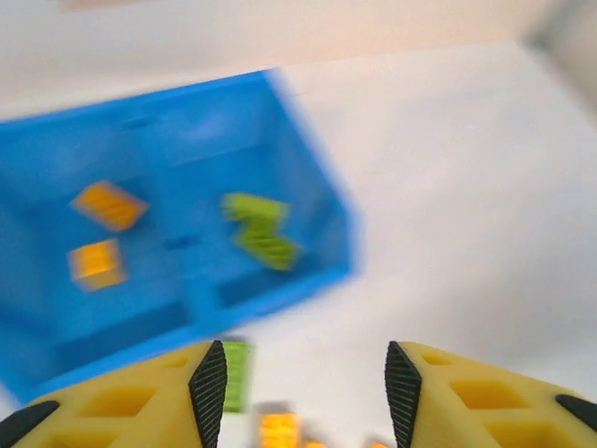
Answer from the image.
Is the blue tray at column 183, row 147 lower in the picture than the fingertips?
No.
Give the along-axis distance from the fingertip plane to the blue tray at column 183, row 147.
36.2cm from the fingertips.
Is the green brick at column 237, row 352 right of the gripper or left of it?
For the green brick at column 237, row 352, it's left.
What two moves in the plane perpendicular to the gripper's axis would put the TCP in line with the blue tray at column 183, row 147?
The in-plane displacement from the gripper axis to the blue tray at column 183, row 147 amounts to 14.2cm left and 3.5cm down.
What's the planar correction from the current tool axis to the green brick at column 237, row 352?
It's 6.4cm left and 20.0cm down in the gripper's frame.
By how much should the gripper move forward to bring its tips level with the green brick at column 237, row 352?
Roughly 20.2cm.
